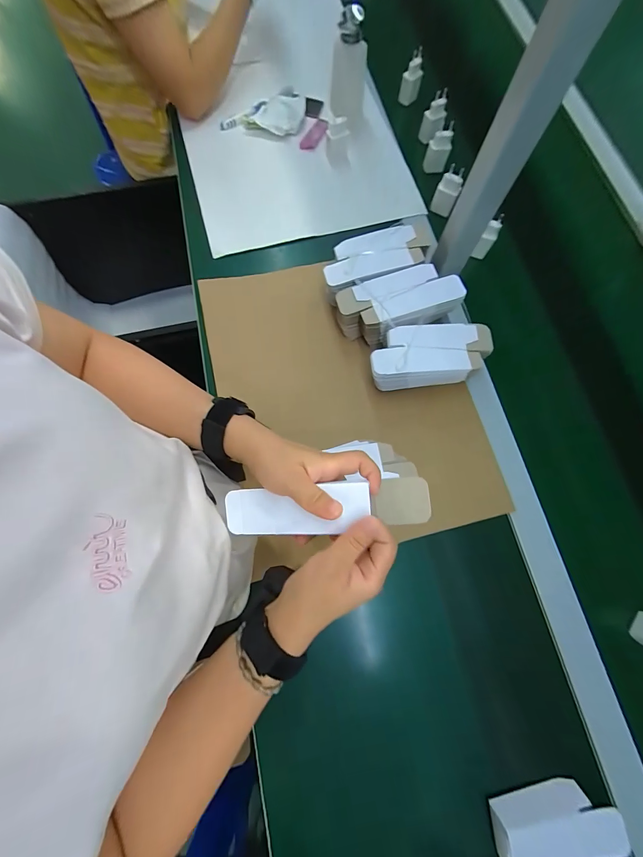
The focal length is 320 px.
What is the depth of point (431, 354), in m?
0.448
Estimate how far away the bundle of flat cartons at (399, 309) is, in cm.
49.8
